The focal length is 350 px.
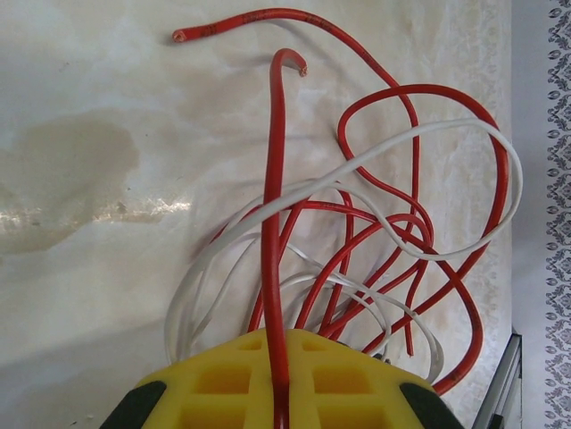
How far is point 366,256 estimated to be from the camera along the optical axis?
0.589ft

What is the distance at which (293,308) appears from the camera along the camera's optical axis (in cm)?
13.7

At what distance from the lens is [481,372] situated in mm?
385

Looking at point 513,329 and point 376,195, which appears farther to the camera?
point 513,329

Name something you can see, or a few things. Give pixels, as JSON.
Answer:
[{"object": "red wire", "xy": [271, 223]}, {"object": "white wire", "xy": [428, 127]}]

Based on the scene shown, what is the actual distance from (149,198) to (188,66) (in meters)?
0.039

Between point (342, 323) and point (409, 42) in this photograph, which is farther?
point (409, 42)

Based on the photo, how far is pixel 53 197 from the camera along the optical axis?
74 mm

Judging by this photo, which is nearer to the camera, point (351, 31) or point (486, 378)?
point (351, 31)

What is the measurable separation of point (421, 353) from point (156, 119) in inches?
9.19

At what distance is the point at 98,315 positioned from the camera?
0.082 m

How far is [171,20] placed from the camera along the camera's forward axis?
3.72 inches

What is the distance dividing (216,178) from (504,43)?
51.1cm

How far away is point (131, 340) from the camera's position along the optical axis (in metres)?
0.088

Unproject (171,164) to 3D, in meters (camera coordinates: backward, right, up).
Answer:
(-0.096, -0.029, 0.015)

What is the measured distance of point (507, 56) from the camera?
469 mm

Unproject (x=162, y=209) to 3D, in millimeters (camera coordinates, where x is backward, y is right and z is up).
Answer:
(-94, -31, 2)

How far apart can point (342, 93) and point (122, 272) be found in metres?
0.121
